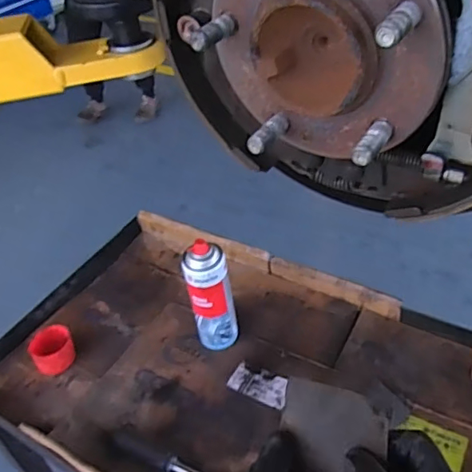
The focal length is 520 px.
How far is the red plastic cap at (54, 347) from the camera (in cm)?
89.7
